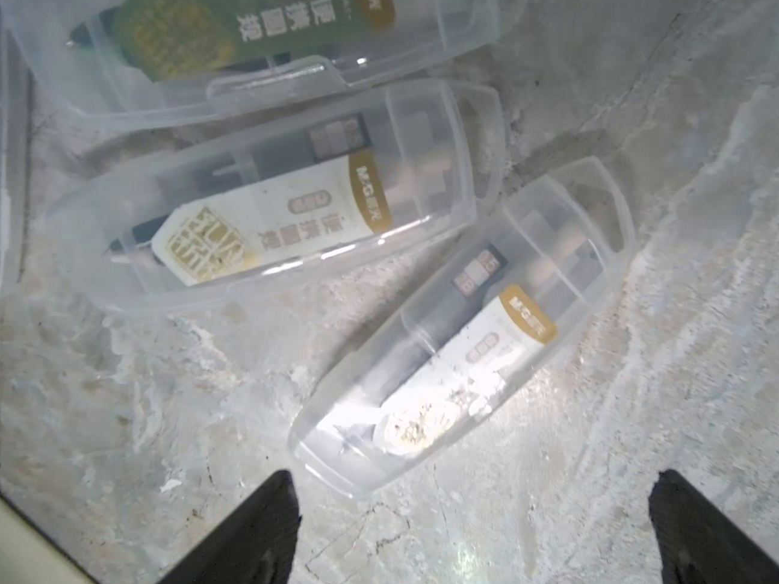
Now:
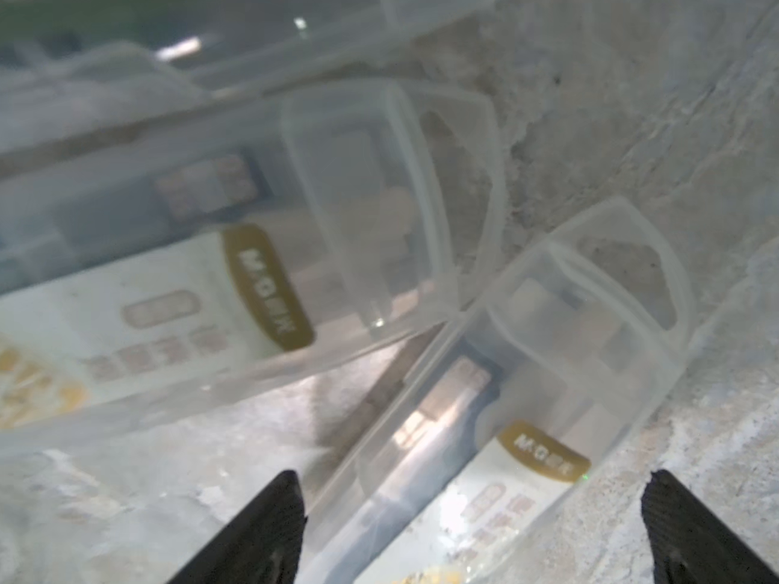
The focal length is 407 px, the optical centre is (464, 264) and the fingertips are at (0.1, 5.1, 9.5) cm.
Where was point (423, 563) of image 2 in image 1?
[434, 395]
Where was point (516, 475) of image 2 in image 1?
[507, 329]
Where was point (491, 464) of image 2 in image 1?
[492, 316]
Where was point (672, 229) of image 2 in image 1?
[616, 178]
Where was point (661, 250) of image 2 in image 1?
[614, 192]
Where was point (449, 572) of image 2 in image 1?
[451, 407]
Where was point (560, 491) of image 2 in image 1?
[536, 349]
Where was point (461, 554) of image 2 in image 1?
[461, 392]
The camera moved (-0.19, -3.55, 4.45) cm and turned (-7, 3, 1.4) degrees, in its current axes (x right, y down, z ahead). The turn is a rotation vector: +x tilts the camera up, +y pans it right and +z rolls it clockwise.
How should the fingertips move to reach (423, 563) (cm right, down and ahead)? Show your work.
Match in image 1: (434, 395)
Lens distortion: small
With the camera's turn undone = (434, 395) rotated by (7, -3, -1.4) degrees = (416, 343)
Disparity in y = 343 - 563 = -220 px
Pixels from centre = 343 - 264 = 79 px
Depth = (focal length · move down - pixels from centre · move ahead) / disparity = (407 · (-3.55) - 79 · 4.45) / (-220) = (-1444.85 - 351.55) / (-220) = -1796.4 / (-220) = 8.2 cm
Right of the camera ≈ -0.8 cm
Down from the camera ≈ 5.6 cm
Offset = (right, down, depth) - fingertips = (-0.8, 5.6, 8.2) - (0.1, 5.1, 9.5) = (-0.9, 0.5, -1.3) cm
Would closing now pinch that exact spot? yes
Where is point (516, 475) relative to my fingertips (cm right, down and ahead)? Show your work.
Match in image 1: (507, 329)
Lens distortion: small
With the camera's turn undone = (507, 329) rotated by (7, -3, -1.4) degrees = (486, 278)
Disparity in y = 278 - 475 = -197 px
Pixels from centre = 278 - 264 = 14 px
Depth = (focal length · move down - pixels from centre · move ahead) / disparity = (407 · (-3.55) - 14 · 4.45) / (-197) = (-1444.85 - 62.3) / (-197) = -1507.15 / (-197) = 7.7 cm
Right of the camera ≈ 1.0 cm
Down from the camera ≈ 3.7 cm
Offset = (right, down, depth) - fingertips = (1.0, 3.7, 7.7) - (0.1, 5.1, 9.5) = (0.9, -1.4, -1.8) cm
Would closing now pinch that exact spot? no
